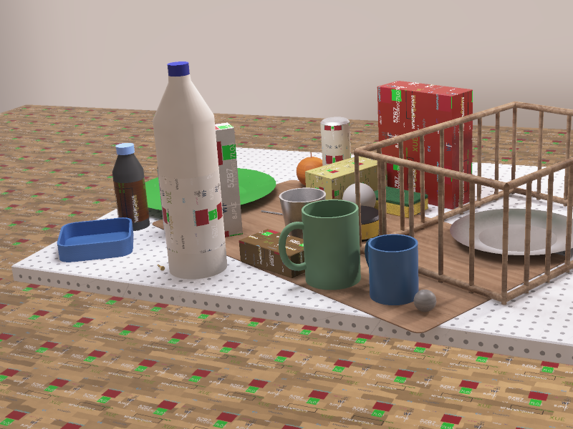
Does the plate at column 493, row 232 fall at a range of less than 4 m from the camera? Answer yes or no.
Yes.
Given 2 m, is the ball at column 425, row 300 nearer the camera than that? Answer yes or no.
Yes.
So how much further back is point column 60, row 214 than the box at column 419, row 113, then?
Roughly 3.09 m.
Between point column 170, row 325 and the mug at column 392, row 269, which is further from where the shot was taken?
Point column 170, row 325.
